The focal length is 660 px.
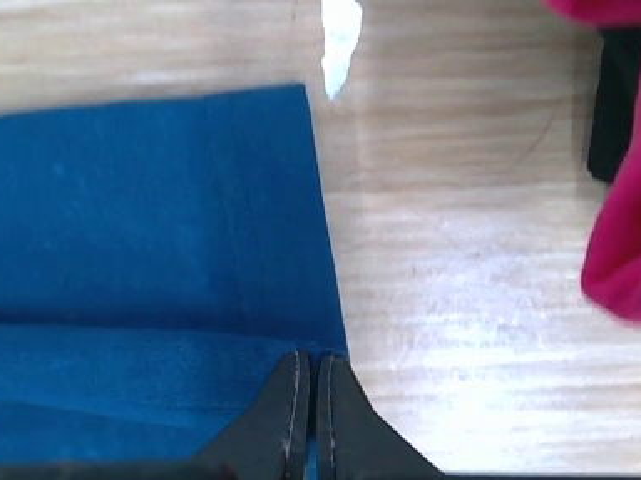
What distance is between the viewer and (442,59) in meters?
0.175

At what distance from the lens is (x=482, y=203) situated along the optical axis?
7.02 inches

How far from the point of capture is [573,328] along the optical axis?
181 millimetres

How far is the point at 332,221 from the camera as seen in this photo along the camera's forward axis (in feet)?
0.586

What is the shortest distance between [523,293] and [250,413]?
0.104 m

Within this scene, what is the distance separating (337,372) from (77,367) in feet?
0.270

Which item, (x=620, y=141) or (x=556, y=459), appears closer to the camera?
(x=620, y=141)

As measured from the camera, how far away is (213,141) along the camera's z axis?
17.4cm

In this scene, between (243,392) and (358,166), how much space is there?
0.068m

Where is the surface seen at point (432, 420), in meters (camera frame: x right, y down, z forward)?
(0.032, 0.052, 0.184)

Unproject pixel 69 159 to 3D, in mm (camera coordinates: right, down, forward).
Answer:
(-66, -21, 175)

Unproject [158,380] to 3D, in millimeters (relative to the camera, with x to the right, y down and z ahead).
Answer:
(-43, 38, 173)

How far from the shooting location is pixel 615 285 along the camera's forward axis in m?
0.086

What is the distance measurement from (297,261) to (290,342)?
2.2 centimetres

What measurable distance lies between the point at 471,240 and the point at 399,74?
0.158ft

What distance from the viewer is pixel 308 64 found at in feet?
0.575

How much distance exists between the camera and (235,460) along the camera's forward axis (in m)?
0.083

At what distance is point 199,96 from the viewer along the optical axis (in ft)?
0.572

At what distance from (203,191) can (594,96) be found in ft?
0.350
